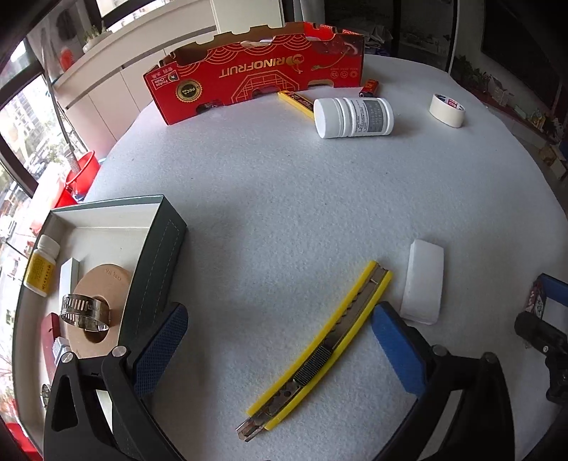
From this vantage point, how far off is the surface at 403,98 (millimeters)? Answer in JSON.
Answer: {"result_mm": 229}
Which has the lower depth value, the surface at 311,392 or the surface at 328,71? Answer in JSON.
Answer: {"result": "surface at 311,392"}
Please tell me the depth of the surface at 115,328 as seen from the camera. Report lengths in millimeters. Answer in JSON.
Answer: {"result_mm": 98}
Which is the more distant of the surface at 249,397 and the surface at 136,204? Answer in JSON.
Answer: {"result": "surface at 136,204"}
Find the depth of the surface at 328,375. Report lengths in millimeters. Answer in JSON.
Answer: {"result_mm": 98}
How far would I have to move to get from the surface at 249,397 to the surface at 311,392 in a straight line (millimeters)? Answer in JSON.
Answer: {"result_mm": 34}
